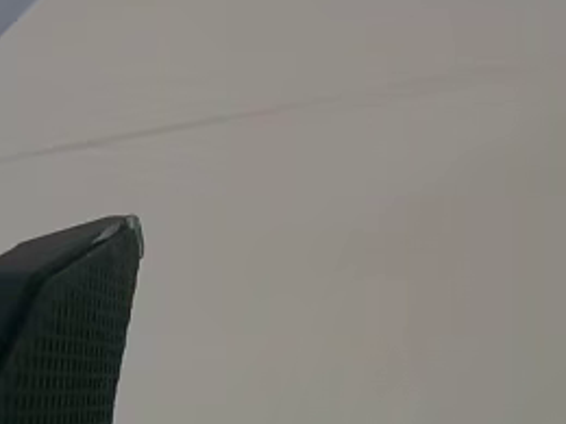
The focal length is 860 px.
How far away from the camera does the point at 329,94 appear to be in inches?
13.55

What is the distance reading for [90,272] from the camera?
0.293 feet

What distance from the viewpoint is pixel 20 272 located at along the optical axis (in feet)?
0.263

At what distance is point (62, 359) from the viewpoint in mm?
80
